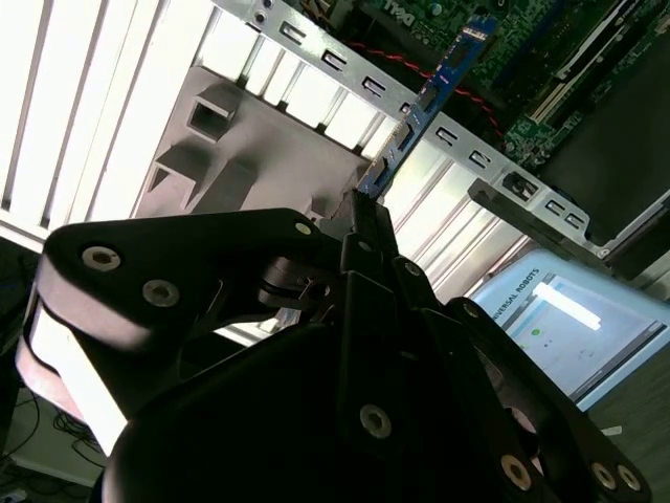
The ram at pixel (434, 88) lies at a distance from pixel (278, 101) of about 23.2cm.
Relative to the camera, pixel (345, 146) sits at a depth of 38.4cm.
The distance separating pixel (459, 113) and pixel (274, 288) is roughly 15.7cm.
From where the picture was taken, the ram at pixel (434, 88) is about 15.9cm away.
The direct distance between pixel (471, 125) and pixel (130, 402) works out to 20.9cm.
